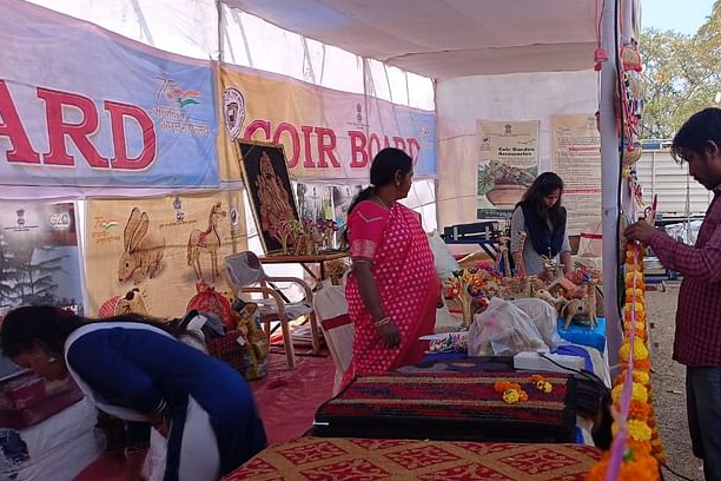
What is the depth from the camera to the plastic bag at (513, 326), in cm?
265.6
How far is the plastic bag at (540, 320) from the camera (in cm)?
284.4
